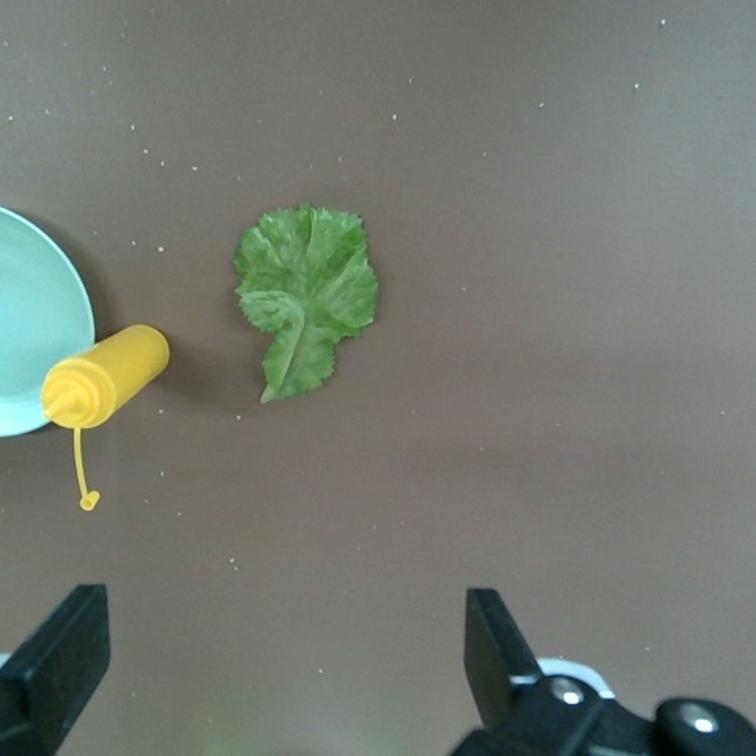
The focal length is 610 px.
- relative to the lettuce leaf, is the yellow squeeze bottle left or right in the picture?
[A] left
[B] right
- A
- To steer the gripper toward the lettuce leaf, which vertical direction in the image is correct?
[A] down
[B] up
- B
